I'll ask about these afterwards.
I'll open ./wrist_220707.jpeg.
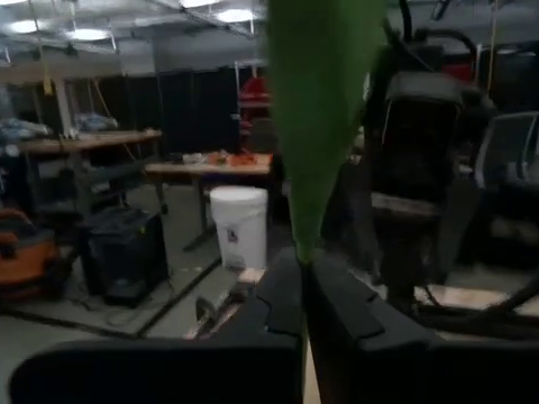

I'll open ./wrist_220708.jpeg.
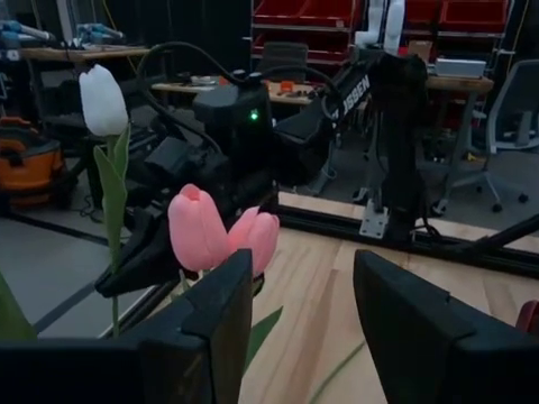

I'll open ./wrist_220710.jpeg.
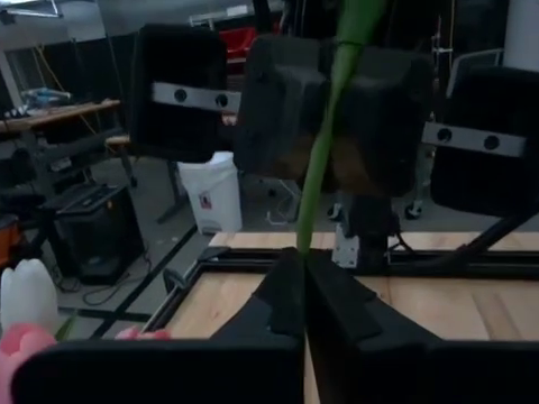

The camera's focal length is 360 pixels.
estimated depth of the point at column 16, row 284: 0.7 feet
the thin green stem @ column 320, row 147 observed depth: 0.4 feet
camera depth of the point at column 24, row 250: 7.9 feet
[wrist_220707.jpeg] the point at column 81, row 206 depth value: 10.7 feet
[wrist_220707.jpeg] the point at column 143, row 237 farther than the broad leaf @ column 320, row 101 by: 7.6 feet
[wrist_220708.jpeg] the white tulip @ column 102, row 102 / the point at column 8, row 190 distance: 8.6 feet
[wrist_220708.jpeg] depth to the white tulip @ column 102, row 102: 0.8 feet
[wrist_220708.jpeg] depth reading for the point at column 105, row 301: 5.8 feet
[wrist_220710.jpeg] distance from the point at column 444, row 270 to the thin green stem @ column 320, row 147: 2.1 feet
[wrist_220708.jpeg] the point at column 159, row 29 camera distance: 13.1 feet
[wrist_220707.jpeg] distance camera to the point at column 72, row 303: 7.9 feet
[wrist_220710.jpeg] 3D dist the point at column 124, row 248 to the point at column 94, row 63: 8.5 feet
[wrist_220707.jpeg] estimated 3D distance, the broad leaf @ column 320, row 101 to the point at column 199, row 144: 13.7 feet
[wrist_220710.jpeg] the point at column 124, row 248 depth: 8.0 feet
